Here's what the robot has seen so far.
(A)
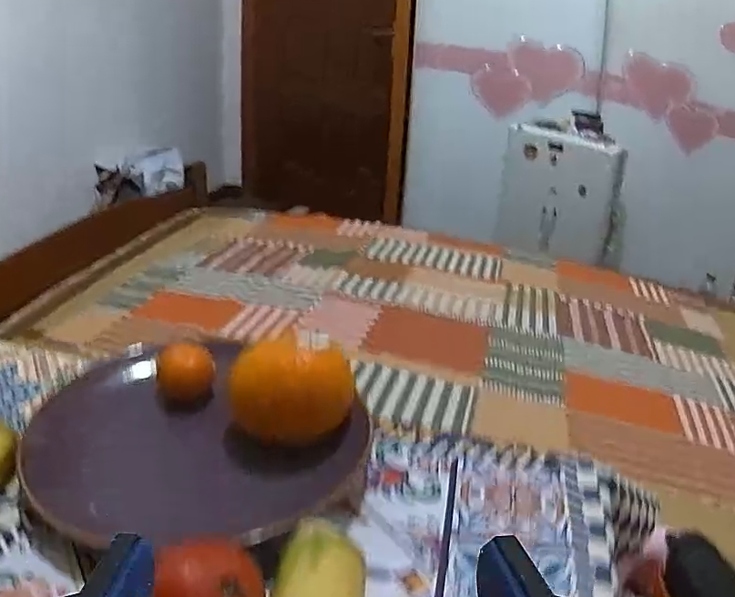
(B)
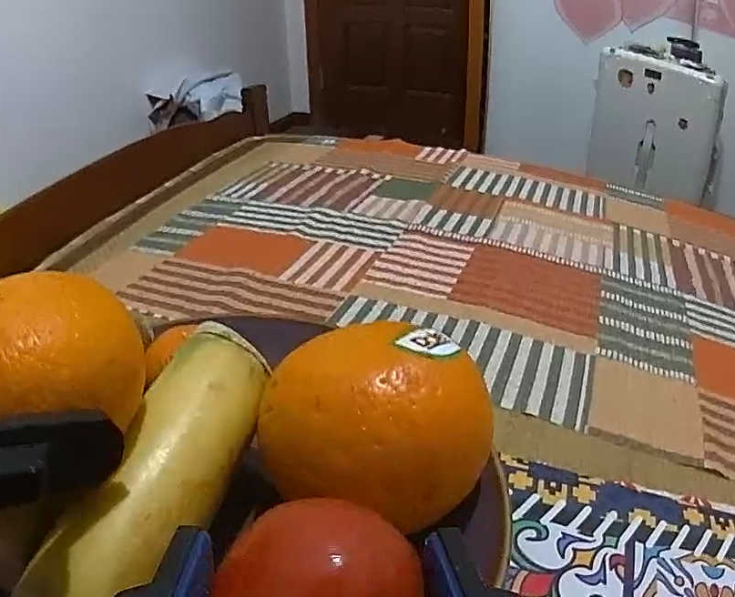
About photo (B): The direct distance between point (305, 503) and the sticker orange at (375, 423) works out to 1.1 inches.
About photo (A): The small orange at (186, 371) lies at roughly 12.6 inches from the camera.
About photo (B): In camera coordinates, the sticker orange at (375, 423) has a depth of 5.2 inches.
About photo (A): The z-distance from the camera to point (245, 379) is 11.1 inches.
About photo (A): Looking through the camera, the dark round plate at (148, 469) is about 10.7 inches away.
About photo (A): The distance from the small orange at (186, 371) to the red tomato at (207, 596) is 6.9 inches.
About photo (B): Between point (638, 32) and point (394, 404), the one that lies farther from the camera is point (638, 32).
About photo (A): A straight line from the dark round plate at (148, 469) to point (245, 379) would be 2.9 inches long.
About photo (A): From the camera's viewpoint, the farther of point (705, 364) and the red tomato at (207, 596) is point (705, 364).
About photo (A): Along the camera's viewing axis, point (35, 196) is 62.6 inches out.
